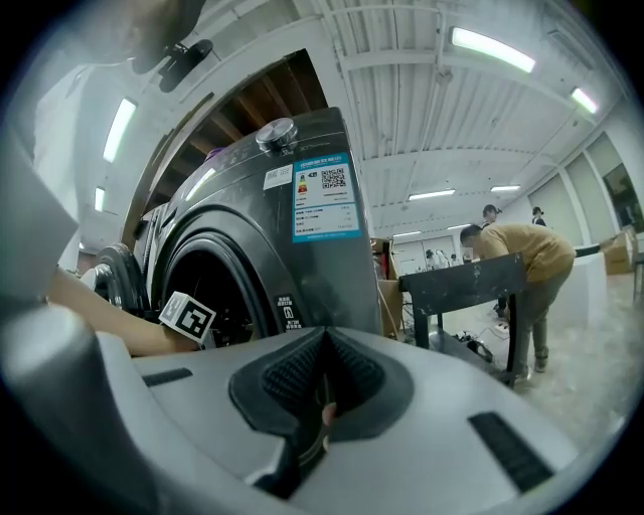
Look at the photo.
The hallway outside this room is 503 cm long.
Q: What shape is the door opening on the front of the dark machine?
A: Round
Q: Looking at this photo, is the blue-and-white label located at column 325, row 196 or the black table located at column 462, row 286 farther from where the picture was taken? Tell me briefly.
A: My answer is the black table.
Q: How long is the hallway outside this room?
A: The hallway outside this room is 503 cm long.
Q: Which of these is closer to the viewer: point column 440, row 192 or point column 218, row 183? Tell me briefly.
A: It's point column 218, row 183.
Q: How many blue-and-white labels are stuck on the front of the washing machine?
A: One
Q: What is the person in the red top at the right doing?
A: The top of the person at the right is tan or mustard, not red, and they are bending over.
